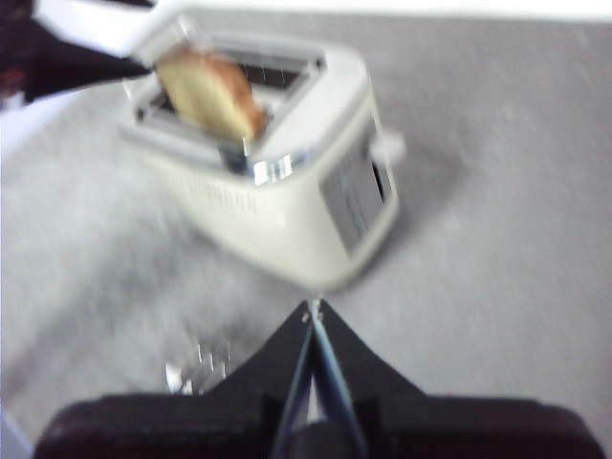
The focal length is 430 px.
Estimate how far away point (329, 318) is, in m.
0.12
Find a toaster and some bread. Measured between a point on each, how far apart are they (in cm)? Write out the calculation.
Toaster: pixel (298, 198), depth ≈ 32.9 cm
Bread: pixel (207, 88), depth ≈ 34.5 cm
Gap across the image ≈ 11.6 cm
Depth gap = 34.5 - 32.9 = 1.6 cm
Total distance = √(gap across the image² + depth gap²) = √(11.6² + 1.6²) = 11.7 cm
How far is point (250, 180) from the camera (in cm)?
32.0
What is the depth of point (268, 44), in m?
0.41
